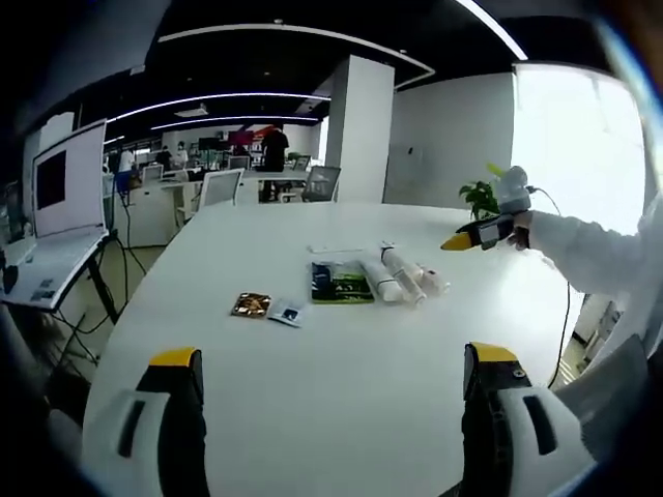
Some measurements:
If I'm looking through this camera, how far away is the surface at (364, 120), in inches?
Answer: 103.0 inches.
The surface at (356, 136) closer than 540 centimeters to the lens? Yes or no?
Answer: Yes.
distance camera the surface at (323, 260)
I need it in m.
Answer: 0.546 meters.
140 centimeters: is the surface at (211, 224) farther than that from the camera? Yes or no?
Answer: No.
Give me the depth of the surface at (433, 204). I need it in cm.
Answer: 299.8 centimeters.
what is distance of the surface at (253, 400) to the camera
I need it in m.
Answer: 0.198 meters.
